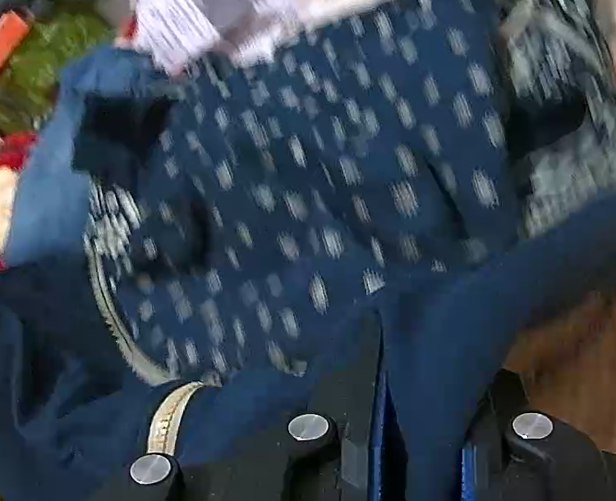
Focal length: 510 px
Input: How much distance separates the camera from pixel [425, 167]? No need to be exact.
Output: Somewhere near 25 cm.
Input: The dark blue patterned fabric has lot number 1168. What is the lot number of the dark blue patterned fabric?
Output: Lot number 1168
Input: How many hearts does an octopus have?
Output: An octopus has three hearts.
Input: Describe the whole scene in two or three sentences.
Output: A blurry close-up shows a pile of clothes and fabric, with a dark blue piece covered in pale marks in the middle. Plain navy cloth lies in front of it, and other fabrics in light blue, green, red and grey show around the edges. Black gripper parts with round silver fasteners are at the bottom.
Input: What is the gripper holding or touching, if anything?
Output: Plain navy blue fabric
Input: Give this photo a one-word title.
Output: Laundry
